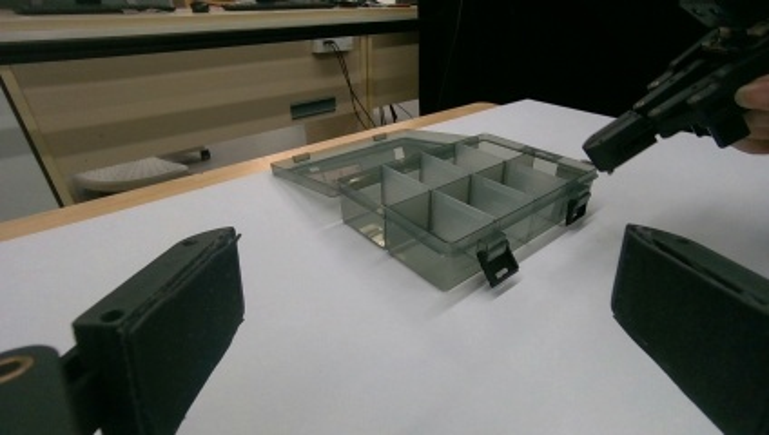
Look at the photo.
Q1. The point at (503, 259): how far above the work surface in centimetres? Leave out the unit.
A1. 1.8

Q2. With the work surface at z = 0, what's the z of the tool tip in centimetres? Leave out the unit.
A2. 11.4

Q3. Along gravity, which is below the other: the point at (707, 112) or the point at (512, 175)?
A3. point at (512, 175)

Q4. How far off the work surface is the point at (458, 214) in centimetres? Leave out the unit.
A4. 3.4

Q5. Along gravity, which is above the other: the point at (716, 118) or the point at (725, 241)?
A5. point at (716, 118)

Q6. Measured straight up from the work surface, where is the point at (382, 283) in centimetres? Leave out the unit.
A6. 0.0

